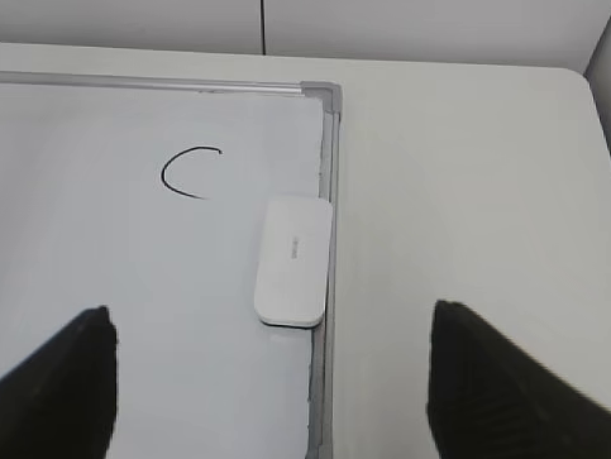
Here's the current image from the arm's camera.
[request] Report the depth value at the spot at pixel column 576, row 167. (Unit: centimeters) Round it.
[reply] Approximately 66 cm.
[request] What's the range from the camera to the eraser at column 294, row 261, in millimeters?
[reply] About 551 mm from the camera.
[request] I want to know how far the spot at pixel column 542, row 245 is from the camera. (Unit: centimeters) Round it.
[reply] It's 60 cm away.
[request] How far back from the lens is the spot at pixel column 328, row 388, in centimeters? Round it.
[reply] That's 51 cm.
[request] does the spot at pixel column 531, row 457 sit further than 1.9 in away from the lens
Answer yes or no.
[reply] yes
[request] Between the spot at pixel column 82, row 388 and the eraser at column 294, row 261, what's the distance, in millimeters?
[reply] 454 mm
